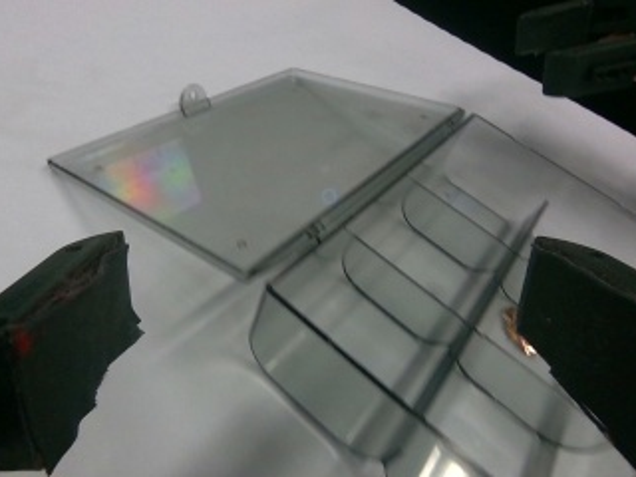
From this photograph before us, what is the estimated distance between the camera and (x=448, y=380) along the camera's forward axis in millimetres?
179

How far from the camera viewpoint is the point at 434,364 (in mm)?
183

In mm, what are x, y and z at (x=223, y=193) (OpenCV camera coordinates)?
(-47, -22, 213)

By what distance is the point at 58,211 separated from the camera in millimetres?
177

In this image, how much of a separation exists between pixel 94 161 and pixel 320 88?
170mm

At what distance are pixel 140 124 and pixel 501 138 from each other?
0.20 meters

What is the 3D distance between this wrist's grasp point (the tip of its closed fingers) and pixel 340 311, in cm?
7.7

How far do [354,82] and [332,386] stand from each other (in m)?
0.26

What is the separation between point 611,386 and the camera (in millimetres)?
73

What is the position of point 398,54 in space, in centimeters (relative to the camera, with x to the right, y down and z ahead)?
(7.1, -16.3, 38.9)

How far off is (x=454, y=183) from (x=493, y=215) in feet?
0.10

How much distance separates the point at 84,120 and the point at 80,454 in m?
0.17

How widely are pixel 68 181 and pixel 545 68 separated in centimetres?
24.4

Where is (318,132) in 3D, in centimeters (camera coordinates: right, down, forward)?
(0.0, -6.7, 27.2)

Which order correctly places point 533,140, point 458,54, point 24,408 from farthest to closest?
1. point 458,54
2. point 533,140
3. point 24,408

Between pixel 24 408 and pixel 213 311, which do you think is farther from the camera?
pixel 213 311

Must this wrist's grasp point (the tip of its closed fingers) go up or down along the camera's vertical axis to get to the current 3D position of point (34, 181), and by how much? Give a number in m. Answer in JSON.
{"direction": "up", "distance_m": 0.033}

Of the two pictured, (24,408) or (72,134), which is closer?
(24,408)

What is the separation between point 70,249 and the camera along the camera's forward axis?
0.08m

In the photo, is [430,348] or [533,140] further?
[533,140]

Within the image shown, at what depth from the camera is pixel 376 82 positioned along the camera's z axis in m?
0.34

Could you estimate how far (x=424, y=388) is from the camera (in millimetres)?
171

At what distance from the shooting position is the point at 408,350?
0.18 meters

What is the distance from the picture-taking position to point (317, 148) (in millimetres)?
261

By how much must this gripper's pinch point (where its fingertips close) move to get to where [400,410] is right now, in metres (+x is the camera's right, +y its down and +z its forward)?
(0.022, 0.039, 0.005)

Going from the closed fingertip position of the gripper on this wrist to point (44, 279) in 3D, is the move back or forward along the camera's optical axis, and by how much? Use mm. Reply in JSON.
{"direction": "back", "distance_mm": 48}

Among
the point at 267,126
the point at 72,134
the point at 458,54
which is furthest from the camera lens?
the point at 458,54
